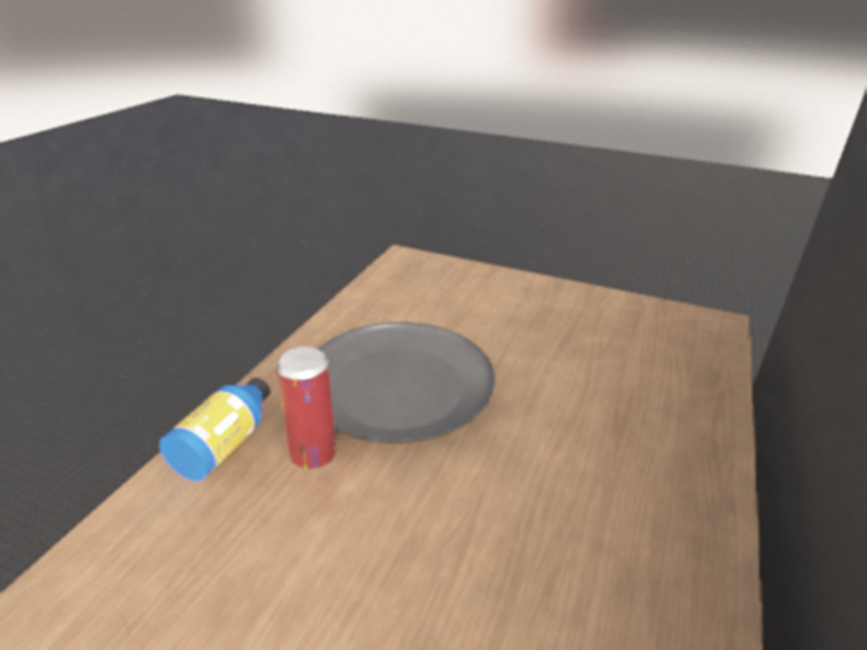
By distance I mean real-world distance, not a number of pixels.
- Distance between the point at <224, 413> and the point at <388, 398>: 20 cm
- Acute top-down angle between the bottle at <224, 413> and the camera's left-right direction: 67°
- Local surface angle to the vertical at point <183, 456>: 0°
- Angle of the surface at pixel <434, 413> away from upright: 88°
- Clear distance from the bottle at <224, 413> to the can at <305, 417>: 5 cm
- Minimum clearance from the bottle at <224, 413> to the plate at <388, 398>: 4 cm
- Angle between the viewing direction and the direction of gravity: 57°
